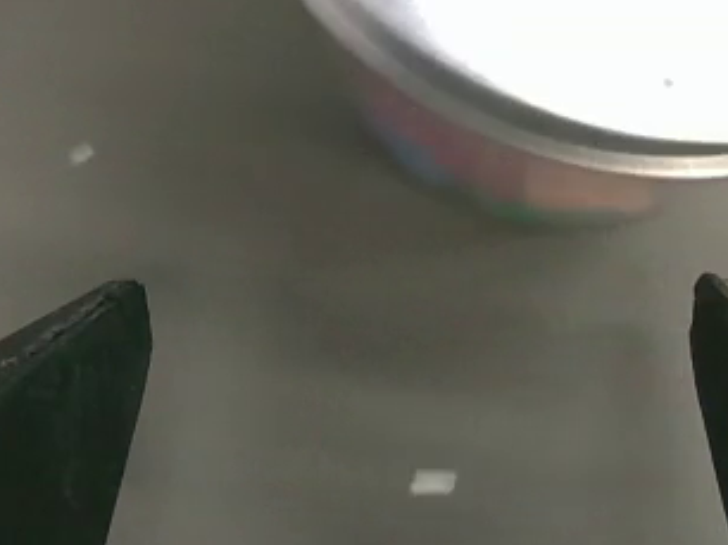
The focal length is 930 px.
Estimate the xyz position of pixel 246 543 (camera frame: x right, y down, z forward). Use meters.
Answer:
(-0.021, 0.049, 0.176)

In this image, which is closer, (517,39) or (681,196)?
(517,39)

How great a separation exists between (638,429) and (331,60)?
8.9cm

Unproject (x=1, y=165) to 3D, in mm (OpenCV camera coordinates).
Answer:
(-70, -21, 181)

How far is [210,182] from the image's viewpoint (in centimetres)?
17.7

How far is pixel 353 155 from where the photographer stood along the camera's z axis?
17.5cm

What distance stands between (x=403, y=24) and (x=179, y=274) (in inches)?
4.50

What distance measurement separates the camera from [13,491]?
0.106 m

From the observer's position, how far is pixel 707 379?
14.0cm

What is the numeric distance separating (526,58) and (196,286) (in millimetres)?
117

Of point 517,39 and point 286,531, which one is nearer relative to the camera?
point 517,39

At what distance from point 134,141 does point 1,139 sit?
26mm

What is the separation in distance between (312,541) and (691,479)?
6.9 cm

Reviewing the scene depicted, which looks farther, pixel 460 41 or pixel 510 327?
pixel 510 327

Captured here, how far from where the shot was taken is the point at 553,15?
71mm

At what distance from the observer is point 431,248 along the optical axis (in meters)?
0.174

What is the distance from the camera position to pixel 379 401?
0.174 meters

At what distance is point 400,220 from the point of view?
174 millimetres

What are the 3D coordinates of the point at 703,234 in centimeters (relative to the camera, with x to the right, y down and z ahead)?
(6.3, -0.7, 16.9)

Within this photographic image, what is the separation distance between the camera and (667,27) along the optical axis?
0.230 feet

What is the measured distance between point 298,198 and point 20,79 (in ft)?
0.195
